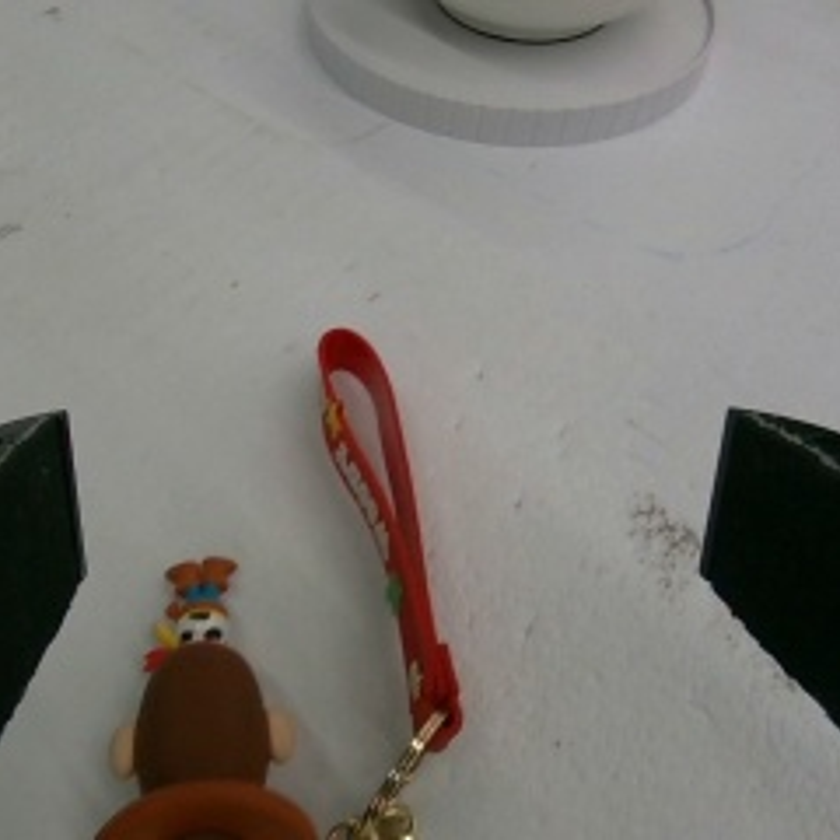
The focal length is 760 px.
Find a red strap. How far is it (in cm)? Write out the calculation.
Pixel: (376, 509)
Opposite edges: (341, 331), (432, 749)
Span in the image = √((432 - 341)² + (749 - 331)²) = 428 px
Physical span ≈ 10.9 cm
Depth = focal length · physical span / span in the image = 760 · 10.9 / 428 = 19.4 cm
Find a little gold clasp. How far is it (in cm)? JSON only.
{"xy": [393, 789], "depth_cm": 15.4}
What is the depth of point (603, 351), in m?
0.226
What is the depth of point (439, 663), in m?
0.156
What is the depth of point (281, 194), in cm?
26.6
